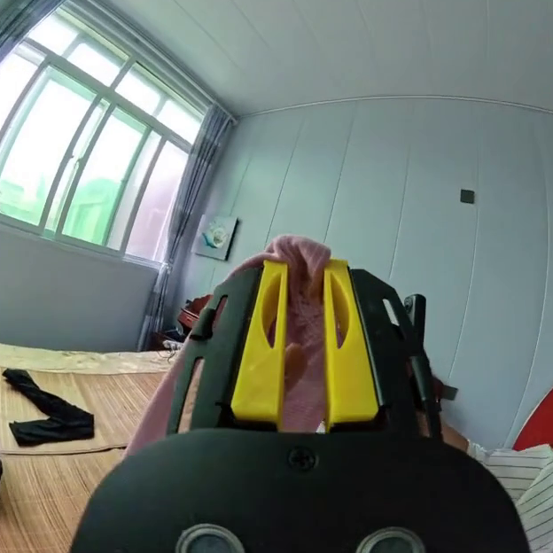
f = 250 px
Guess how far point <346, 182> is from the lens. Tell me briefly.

2.21m or so.

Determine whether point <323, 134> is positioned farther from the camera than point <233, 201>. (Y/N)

N.

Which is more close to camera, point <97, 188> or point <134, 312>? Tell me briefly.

Point <97, 188>.

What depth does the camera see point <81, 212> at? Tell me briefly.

Depth: 2.14m.

